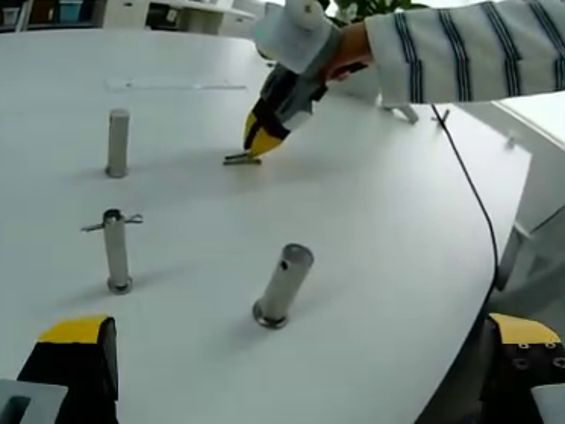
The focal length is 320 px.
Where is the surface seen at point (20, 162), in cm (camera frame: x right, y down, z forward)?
(-27.5, -4.3, 25.1)

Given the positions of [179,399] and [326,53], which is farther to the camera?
[326,53]

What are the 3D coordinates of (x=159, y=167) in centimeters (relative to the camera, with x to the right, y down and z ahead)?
(-13.2, -4.6, 32.7)

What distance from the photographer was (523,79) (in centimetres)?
24.2

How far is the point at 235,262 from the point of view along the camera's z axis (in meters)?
0.256

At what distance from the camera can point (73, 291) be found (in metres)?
0.183

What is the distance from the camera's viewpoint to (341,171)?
17.59 inches

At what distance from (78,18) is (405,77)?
4811mm

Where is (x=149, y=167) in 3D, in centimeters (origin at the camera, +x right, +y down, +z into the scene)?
(-14.2, -4.5, 32.0)

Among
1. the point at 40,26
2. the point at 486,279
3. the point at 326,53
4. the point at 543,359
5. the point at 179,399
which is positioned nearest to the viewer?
the point at 543,359

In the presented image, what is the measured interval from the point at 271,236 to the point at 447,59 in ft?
0.809

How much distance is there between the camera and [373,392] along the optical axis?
192 millimetres

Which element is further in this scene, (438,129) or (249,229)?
(438,129)

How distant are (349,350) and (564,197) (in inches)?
96.13

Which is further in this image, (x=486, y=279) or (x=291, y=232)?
(x=486, y=279)

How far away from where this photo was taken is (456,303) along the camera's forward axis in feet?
0.944

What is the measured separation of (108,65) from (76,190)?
1.384ft

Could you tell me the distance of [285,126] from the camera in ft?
1.145

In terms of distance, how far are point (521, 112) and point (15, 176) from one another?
2.615 m

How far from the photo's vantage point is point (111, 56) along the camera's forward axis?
583 mm

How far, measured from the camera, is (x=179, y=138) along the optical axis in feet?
1.270

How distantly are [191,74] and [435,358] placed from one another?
0.636 m

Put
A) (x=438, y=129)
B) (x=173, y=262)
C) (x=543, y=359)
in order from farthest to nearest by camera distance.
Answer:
(x=438, y=129) > (x=173, y=262) > (x=543, y=359)
